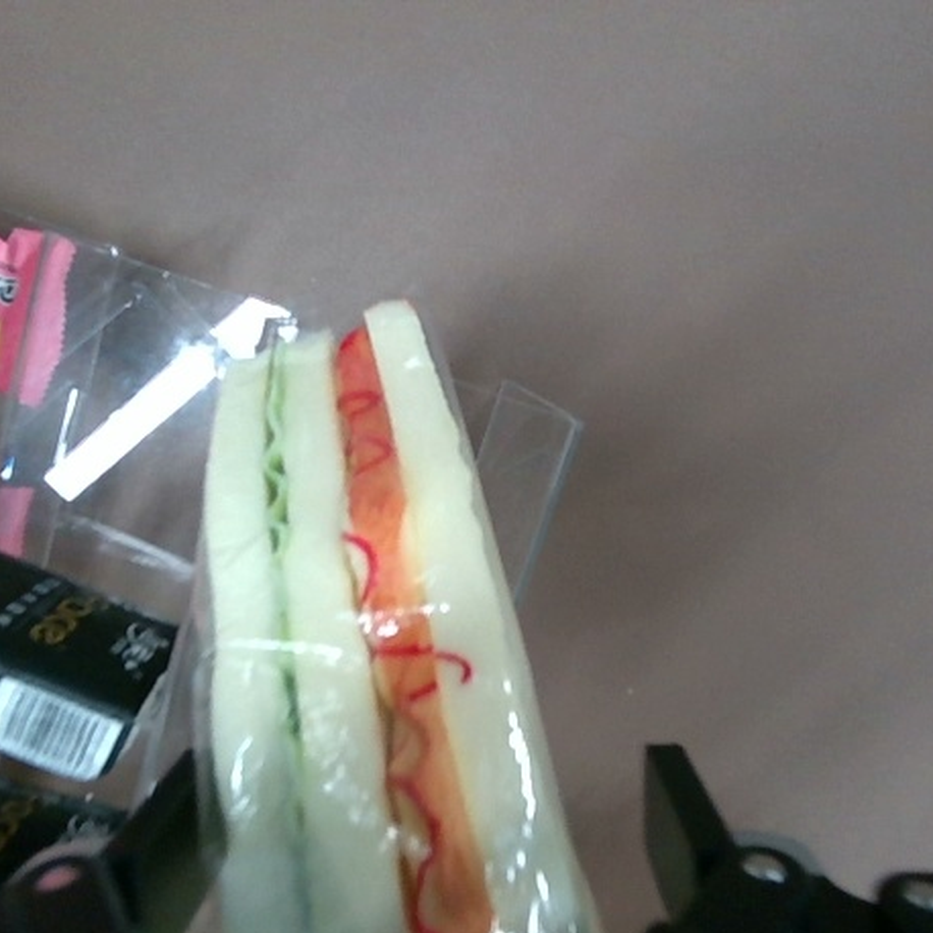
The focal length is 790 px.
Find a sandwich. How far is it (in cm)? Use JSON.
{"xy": [398, 846], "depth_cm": 11.5}
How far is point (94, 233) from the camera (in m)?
0.312
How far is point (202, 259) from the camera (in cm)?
31.6
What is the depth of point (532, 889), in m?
0.111
